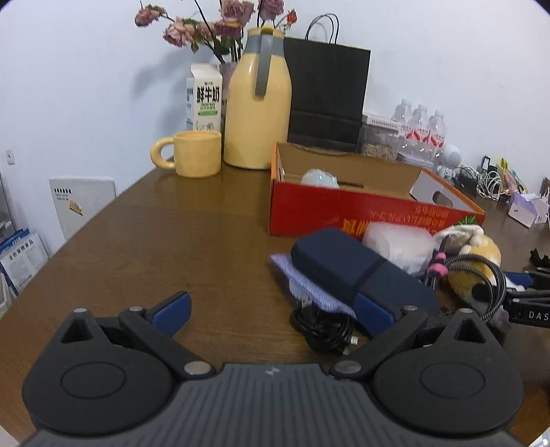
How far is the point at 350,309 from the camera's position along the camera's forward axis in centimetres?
18.3

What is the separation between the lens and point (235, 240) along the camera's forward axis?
11.74 inches

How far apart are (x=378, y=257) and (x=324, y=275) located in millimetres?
55

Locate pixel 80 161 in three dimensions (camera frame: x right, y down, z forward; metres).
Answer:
(-0.776, -0.276, 0.789)

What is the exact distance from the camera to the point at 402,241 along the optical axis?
255mm

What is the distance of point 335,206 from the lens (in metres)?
0.287

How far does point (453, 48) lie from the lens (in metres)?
0.522

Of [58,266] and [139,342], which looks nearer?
[139,342]

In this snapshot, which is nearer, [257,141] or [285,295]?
[285,295]

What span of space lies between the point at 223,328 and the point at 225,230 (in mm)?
148

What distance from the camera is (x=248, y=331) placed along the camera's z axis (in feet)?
0.622

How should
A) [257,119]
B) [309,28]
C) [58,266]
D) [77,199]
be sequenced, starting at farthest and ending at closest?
[77,199], [309,28], [257,119], [58,266]

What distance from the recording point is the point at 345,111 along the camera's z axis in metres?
0.584

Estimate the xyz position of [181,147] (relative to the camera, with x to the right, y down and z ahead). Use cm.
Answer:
(-16.9, -15.1, 43.4)

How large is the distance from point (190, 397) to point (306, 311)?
0.514 feet

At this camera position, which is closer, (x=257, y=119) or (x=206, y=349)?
(x=206, y=349)

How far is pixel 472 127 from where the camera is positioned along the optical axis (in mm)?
651

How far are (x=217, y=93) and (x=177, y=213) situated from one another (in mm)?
361

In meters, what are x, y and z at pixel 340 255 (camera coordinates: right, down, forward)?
(0.057, 0.022, 0.214)

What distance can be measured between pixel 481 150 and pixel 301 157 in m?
0.765

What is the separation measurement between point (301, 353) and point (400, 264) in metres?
0.140

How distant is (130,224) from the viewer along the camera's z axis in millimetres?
304

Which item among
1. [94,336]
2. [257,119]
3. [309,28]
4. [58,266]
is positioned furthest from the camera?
[309,28]
